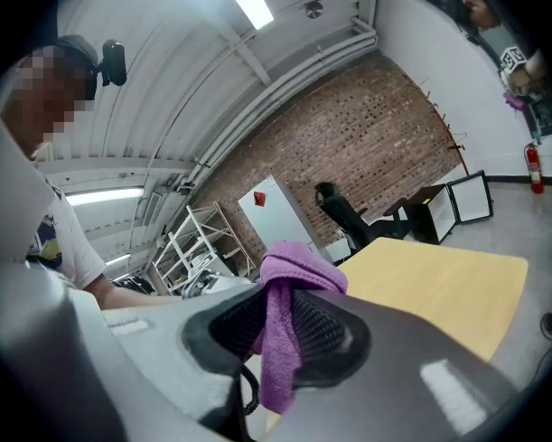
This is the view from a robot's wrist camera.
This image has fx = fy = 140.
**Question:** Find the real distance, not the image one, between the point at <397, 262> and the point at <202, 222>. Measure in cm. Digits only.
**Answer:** 280.8

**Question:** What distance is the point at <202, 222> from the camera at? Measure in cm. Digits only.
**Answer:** 248.7

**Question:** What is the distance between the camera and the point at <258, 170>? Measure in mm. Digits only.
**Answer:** 2003

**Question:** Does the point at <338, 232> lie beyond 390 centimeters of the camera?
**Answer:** no

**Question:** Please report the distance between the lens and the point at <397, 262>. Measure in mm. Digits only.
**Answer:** 360

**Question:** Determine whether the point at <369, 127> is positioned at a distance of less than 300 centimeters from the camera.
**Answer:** yes

